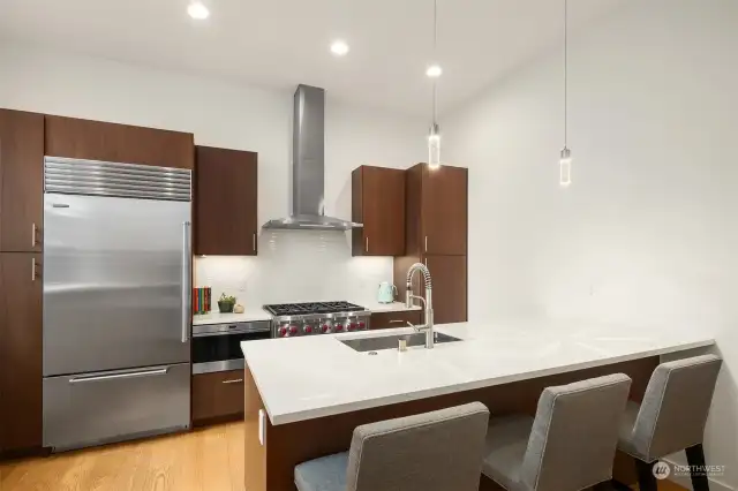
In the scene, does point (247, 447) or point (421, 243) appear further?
point (421, 243)

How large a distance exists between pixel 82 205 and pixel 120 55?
57.3 inches

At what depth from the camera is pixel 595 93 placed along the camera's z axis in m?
2.82

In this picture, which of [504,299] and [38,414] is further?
[504,299]

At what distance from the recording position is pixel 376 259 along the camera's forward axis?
4406 millimetres

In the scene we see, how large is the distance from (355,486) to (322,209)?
308cm

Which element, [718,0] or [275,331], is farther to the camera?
[275,331]

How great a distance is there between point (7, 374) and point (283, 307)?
202cm

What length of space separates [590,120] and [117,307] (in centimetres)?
387

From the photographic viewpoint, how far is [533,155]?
3344mm

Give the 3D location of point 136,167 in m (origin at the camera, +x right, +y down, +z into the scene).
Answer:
(-1.80, -0.60, 2.89)

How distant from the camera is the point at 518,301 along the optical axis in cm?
347

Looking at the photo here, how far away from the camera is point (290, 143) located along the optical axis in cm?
401

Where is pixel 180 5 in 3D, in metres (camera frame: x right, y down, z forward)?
(-1.29, -1.65, 2.56)

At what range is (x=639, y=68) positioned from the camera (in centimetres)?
256

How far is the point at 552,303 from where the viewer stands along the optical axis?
123 inches

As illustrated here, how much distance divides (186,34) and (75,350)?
2527 millimetres

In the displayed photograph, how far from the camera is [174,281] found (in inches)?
118

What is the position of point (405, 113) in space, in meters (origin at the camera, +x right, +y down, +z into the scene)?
(0.44, -1.61, 4.54)

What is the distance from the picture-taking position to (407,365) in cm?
165

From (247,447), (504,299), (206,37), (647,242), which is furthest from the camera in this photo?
(504,299)

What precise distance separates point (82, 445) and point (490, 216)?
13.0 feet

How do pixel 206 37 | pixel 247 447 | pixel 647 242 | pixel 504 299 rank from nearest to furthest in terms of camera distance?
1. pixel 247 447
2. pixel 647 242
3. pixel 206 37
4. pixel 504 299
